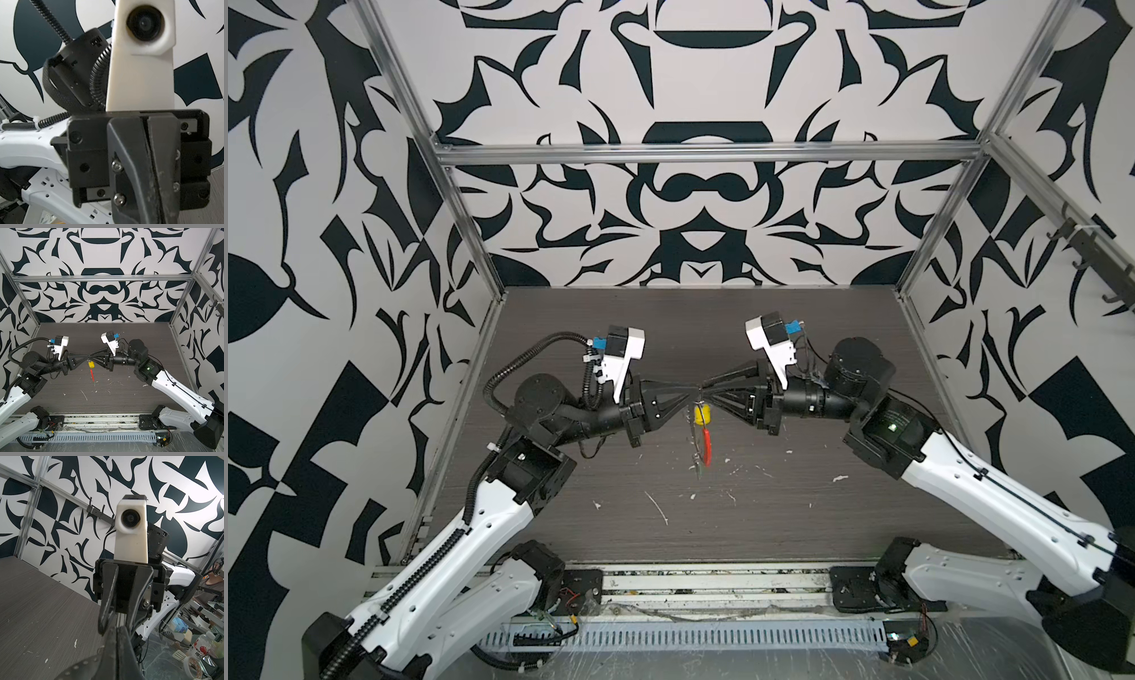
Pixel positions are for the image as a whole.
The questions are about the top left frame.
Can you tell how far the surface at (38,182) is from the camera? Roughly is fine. 487 mm.
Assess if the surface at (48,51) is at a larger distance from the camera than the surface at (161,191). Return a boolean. True
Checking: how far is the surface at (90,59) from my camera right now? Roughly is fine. 233 mm.
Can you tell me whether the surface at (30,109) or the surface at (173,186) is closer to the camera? The surface at (173,186).
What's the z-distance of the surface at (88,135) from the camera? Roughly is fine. 163 mm.
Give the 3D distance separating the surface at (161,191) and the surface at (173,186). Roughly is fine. 7 mm.
